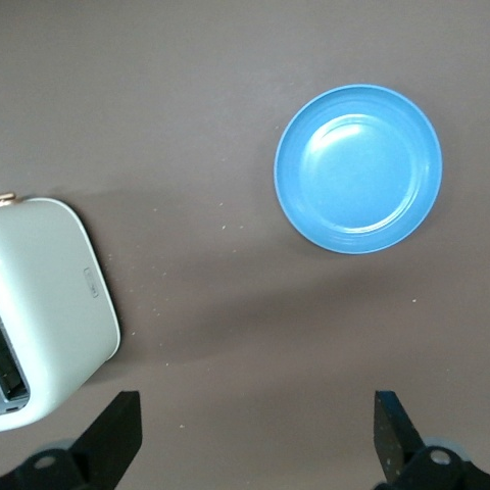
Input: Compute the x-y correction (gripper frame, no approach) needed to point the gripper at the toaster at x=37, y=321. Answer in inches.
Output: The gripper should go 9.2 inches left and 1.1 inches down.
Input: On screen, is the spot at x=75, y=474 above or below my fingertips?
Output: In the image, the spot at x=75, y=474 is below the fingertips.
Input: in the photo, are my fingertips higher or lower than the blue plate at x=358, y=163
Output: In the photo, the fingertips appear lower than the blue plate at x=358, y=163.
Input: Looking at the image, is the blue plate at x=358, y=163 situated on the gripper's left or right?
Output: The answer is right.
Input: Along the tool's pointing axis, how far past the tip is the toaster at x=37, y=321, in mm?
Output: 221 millimeters in the pointing direction.
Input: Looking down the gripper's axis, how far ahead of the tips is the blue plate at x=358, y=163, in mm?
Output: Around 335 millimeters to go.
